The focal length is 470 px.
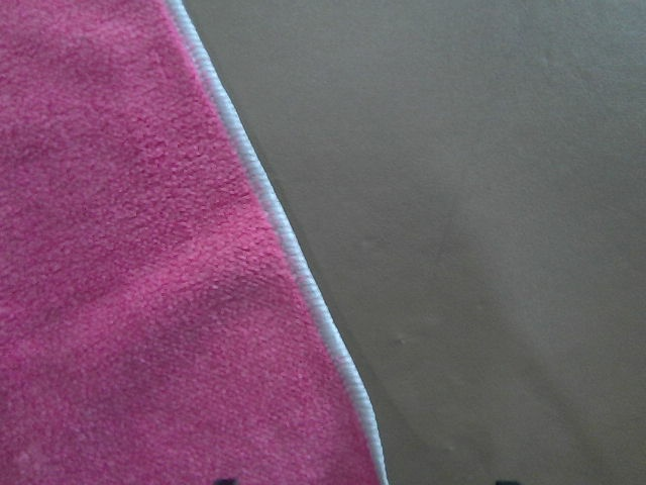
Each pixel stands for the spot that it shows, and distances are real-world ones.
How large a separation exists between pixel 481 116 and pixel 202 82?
0.332ft

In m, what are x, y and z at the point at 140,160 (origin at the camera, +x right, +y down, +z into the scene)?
(-0.066, -0.029, 0.169)

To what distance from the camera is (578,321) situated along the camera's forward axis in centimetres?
16.1

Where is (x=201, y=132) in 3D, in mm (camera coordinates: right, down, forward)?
(-44, -39, 168)

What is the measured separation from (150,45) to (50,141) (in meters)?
0.051

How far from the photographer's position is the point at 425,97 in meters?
0.167

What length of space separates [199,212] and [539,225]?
0.120 metres

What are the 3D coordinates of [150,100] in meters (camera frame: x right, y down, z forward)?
(-0.063, -0.051, 0.170)

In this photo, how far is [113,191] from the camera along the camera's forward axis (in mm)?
169

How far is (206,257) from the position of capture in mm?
164

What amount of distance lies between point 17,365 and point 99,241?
5.3 centimetres

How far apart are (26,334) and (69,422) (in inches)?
1.38

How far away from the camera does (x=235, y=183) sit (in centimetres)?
16.7

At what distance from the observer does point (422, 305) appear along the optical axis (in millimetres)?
164

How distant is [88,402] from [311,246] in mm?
96

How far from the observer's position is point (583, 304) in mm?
162

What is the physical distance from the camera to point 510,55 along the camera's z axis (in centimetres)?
16.6

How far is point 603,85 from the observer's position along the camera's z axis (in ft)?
0.538
